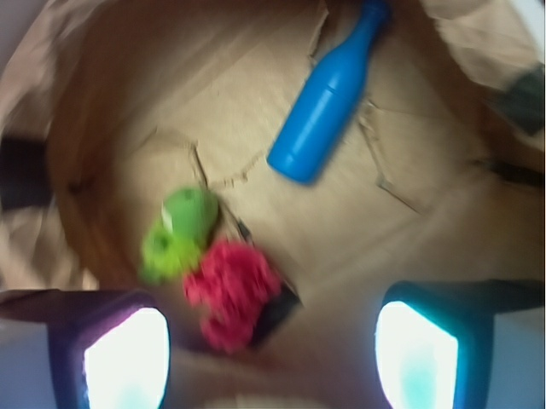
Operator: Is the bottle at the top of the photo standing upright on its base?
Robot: No, it's lying on its side.
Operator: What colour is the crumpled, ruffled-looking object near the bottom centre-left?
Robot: It is pinkish red.
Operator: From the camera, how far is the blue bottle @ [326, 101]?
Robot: 15.7 cm
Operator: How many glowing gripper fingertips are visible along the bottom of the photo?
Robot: There are two glowing gripper fingertips.
